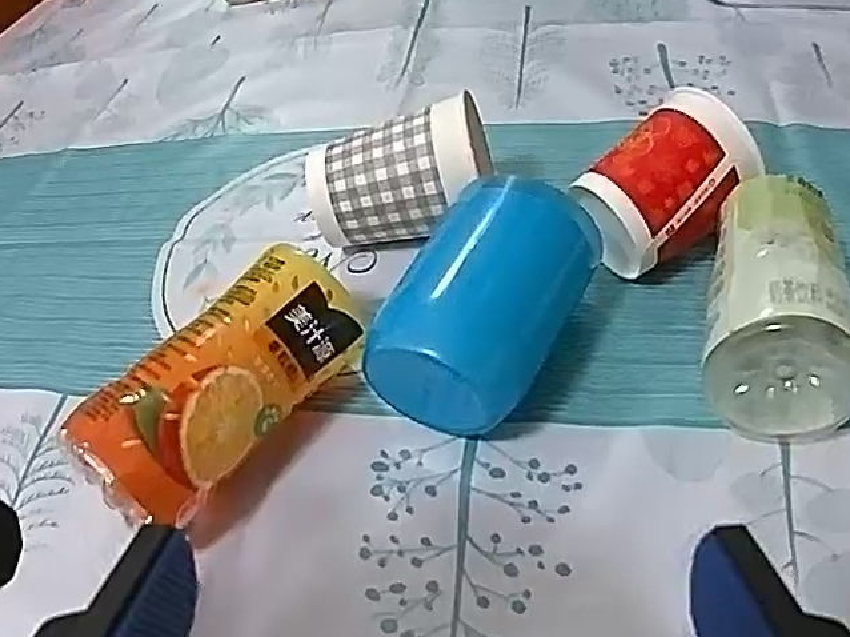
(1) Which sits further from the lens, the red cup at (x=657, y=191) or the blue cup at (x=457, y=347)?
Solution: the red cup
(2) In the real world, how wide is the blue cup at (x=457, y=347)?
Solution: 6.6 cm
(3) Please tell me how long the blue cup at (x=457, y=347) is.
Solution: 11.4 cm
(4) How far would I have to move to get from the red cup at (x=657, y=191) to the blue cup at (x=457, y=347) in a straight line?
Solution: 12.2 cm
